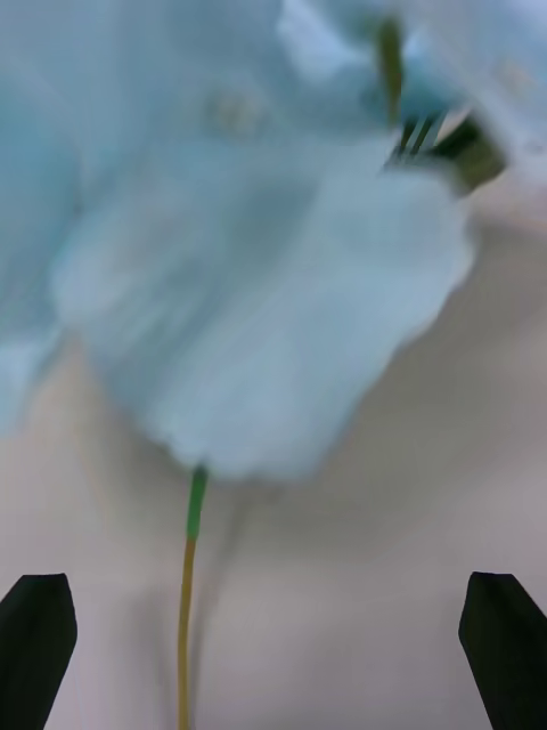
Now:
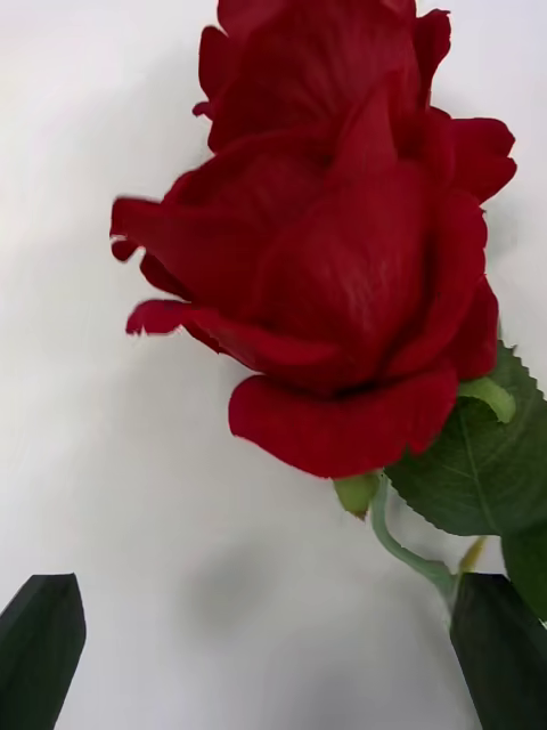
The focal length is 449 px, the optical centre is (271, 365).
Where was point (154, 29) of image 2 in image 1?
out of view
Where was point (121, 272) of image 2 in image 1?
out of view
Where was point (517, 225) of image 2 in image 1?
out of view
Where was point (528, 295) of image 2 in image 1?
out of view
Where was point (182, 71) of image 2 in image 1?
out of view
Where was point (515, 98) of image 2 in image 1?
out of view
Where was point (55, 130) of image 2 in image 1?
out of view
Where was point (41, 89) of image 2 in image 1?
out of view
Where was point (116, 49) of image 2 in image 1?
out of view
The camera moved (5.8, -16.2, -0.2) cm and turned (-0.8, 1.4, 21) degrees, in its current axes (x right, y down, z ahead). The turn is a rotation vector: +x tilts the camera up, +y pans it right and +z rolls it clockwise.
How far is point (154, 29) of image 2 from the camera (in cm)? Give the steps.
Match in image 1: out of view, so can't triangulate
Depth ≈ 18.9 cm
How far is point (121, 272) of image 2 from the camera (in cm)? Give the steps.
Match in image 1: out of view, so can't triangulate
Depth ≈ 17.3 cm
